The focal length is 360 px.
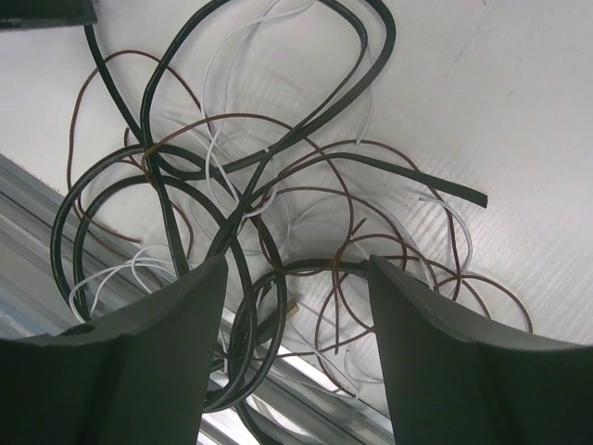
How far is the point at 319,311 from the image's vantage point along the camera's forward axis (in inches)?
9.01

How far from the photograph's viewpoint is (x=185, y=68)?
22.5cm

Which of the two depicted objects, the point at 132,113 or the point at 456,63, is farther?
the point at 132,113

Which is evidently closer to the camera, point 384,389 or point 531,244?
point 531,244

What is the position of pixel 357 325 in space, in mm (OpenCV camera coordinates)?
(35, 65, 226)

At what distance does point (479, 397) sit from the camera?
59 millimetres

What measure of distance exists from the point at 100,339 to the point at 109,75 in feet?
0.707

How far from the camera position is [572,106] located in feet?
0.658

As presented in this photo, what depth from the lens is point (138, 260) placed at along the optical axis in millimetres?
245

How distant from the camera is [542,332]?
0.212 meters

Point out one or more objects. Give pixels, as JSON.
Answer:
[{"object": "knot", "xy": [233, 213]}]

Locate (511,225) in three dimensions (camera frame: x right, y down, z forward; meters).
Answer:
(0.121, 0.002, 0.209)

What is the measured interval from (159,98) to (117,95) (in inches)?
1.05

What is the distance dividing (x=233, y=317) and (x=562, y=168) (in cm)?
21.4

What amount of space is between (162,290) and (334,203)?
0.441 ft

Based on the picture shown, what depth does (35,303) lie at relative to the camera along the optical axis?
258 mm

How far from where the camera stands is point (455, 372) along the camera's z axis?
67 millimetres
